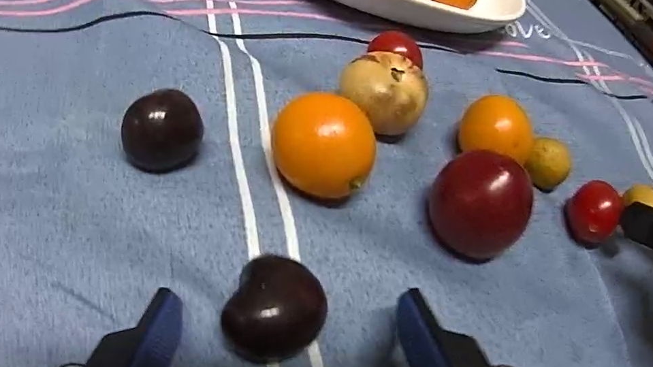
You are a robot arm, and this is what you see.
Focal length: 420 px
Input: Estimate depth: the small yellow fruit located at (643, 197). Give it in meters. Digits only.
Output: 0.158
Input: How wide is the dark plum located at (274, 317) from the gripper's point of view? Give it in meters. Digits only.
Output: 0.026
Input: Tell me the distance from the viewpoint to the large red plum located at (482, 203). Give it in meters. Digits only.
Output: 0.136
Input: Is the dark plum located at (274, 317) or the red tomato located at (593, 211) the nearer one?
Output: dark plum
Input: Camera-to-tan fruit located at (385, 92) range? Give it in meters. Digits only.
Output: 0.168
